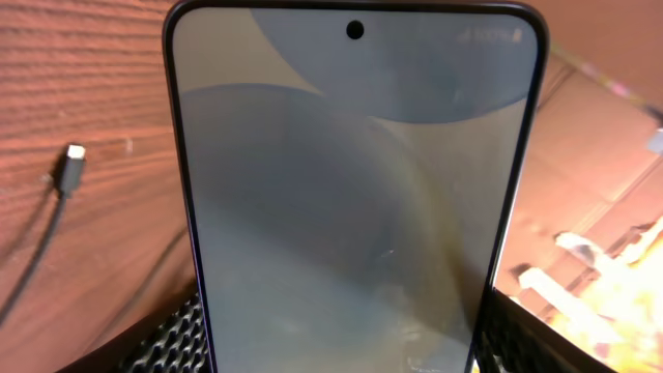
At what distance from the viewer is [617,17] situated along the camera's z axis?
537mm

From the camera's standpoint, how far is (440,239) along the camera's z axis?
8.3cm

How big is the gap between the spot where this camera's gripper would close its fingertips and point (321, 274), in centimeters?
1.3

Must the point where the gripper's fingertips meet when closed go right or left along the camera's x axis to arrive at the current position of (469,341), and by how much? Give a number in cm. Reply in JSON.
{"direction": "right", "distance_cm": 3.8}

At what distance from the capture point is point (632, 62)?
64.9cm

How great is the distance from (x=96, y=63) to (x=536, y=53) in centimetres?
20.3

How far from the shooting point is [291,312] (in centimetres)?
9.2

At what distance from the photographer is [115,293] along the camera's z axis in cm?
36.1

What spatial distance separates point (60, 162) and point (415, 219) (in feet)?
0.692

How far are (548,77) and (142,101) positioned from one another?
0.922 m

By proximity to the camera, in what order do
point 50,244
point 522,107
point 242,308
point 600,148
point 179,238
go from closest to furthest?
point 522,107 < point 242,308 < point 50,244 < point 179,238 < point 600,148

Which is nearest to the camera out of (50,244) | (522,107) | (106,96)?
(522,107)

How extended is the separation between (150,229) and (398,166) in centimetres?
34.1

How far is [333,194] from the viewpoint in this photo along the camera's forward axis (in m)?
0.081

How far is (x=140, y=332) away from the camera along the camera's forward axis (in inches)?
2.59

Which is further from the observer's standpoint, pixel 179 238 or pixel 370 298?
pixel 179 238

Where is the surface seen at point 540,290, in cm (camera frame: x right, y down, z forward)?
(60.7, 30.2, 97.6)

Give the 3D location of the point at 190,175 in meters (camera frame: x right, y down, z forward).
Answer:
(-0.034, -0.003, 0.079)

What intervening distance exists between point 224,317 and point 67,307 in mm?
291

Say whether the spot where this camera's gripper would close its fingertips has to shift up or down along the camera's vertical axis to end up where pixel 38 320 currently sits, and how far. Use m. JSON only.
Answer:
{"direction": "down", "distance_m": 0.073}

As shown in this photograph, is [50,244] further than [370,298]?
Yes

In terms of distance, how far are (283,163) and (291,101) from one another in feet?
0.047

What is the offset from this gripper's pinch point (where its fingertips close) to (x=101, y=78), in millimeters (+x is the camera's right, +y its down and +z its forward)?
(-127, -94, 90)

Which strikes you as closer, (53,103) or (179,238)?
(53,103)

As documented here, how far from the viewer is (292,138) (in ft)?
0.250

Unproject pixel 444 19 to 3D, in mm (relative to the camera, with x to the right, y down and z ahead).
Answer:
(22, -33, 66)

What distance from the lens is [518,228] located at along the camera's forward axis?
3.092ft
